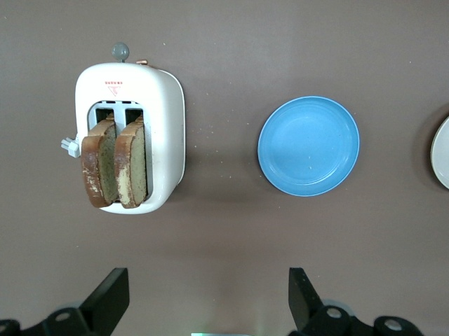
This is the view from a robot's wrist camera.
Question: Should the bread near x=97, y=146 be slid right or left to be centred horizontally, assuming the camera doesn't move?
(1) right (2) left
Answer: 1

Question: If the gripper moves to the left, does it get farther from the blue plate near x=309, y=141?
(1) Yes (2) No
Answer: 1

Question: The bread near x=97, y=146 is the goal; which way does the blue plate near x=309, y=141 move relative to the camera: farther or closer?
(1) farther (2) closer
Answer: 2

